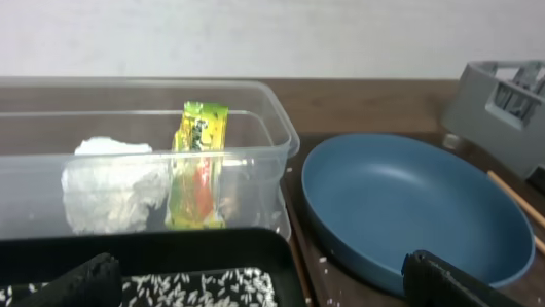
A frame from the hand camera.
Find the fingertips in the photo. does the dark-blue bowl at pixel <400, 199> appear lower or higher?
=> The dark-blue bowl at pixel <400, 199> is higher in the photo.
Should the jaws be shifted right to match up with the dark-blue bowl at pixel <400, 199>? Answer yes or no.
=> Yes
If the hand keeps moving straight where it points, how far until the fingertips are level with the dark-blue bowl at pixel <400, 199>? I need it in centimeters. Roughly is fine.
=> Around 23 centimeters forward.
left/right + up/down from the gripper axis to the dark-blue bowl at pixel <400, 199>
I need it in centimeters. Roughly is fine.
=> You'd move 15 centimeters right and 13 centimeters down.
